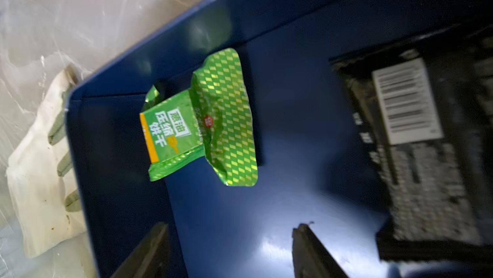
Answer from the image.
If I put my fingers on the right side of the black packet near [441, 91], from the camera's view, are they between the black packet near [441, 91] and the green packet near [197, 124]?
no

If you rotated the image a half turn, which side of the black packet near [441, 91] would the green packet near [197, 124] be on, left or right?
right

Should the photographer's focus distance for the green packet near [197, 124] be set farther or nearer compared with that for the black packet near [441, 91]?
farther

